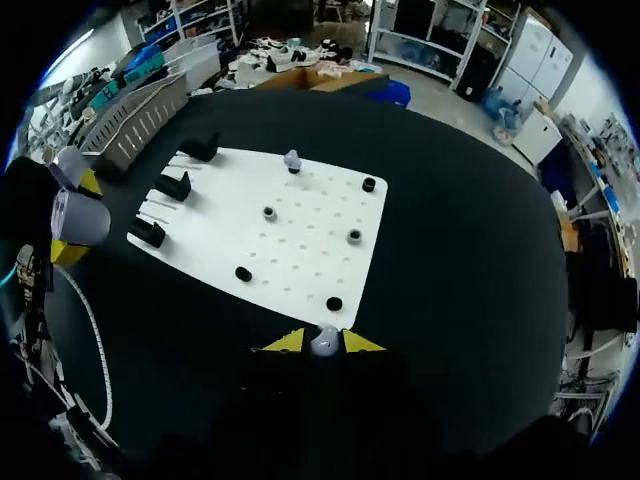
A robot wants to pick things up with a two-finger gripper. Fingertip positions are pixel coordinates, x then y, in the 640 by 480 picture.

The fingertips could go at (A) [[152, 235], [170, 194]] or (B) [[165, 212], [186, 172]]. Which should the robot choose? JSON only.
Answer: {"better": "B", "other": "finger_hits_object"}

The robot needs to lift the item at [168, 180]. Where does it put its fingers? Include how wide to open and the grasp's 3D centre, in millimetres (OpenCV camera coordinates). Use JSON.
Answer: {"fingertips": [[155, 210], [196, 175]], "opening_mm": 67, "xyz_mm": [-179, -70, 199]}

